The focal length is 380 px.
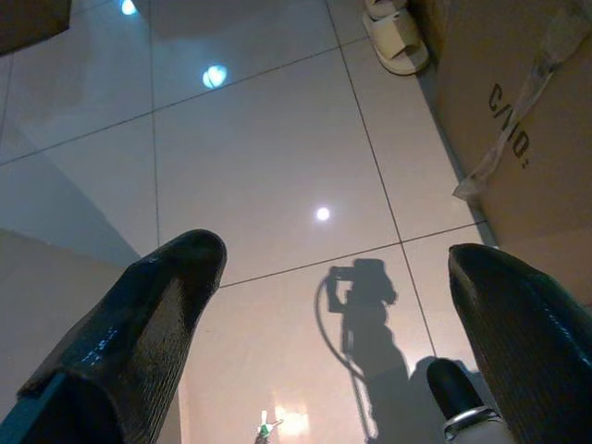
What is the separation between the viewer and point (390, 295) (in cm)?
72.6

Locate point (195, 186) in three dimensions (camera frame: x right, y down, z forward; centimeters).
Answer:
(-24.6, -9.0, 88.7)

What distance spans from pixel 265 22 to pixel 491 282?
107.2cm

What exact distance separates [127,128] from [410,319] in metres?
0.830

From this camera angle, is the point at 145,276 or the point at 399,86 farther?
the point at 399,86

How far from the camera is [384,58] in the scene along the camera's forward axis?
0.872 metres

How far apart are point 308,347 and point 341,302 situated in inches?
4.25

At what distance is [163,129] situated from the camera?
95.4 cm

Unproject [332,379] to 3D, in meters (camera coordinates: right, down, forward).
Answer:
(0.060, 0.287, 0.700)

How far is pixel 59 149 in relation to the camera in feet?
3.288

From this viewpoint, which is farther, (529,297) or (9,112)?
(9,112)

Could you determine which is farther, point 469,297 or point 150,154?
point 150,154

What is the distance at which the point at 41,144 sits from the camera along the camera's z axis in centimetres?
101.9

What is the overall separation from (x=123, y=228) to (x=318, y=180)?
0.476 meters

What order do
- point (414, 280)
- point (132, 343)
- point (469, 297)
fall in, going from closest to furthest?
point (132, 343) < point (469, 297) < point (414, 280)

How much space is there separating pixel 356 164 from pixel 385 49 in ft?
0.928

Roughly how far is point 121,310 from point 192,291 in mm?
22

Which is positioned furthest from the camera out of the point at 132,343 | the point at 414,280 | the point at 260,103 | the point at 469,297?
the point at 260,103

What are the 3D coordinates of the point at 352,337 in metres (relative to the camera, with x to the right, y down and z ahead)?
(0.100, 0.213, 0.716)

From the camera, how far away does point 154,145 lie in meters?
0.944

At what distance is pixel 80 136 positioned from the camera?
100.1 cm

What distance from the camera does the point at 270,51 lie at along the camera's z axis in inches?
37.81

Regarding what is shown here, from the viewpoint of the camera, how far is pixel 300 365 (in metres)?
0.720
